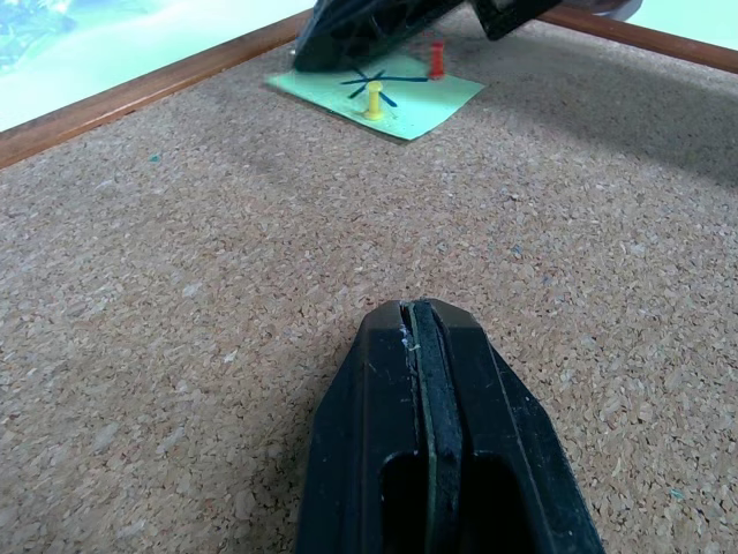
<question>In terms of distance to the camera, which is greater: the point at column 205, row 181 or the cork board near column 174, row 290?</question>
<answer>That would be the point at column 205, row 181.</answer>
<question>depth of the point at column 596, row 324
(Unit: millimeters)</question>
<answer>Around 109 millimeters.</answer>
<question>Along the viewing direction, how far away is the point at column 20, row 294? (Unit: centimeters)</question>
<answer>It's roughly 11.5 centimeters from the lens.</answer>
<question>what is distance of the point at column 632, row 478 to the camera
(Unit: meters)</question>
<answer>The camera is 0.086 meters from the point at column 632, row 478.</answer>
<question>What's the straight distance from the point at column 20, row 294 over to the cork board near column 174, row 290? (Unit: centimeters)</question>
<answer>roughly 4.0 centimeters</answer>
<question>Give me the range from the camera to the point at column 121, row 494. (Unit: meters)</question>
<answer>Around 0.084 meters.</answer>
